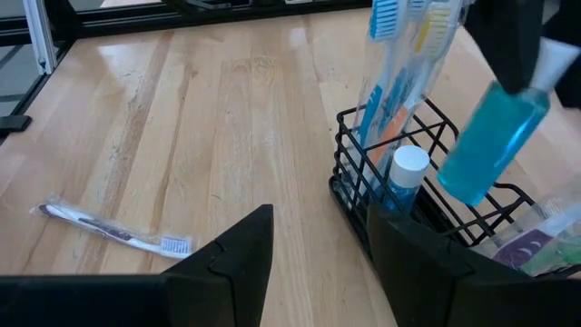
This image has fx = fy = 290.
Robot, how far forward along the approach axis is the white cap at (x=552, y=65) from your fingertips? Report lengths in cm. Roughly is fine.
About 5 centimetres, forward only.

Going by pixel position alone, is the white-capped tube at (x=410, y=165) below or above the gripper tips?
The white-capped tube at (x=410, y=165) appears above the gripper tips in the picture.

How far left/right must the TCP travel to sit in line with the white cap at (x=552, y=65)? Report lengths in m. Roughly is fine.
Maybe 0.11 metres to the right.

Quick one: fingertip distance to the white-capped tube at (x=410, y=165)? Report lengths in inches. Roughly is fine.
4 inches, roughly.

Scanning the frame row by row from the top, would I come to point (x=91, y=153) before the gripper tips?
Yes.

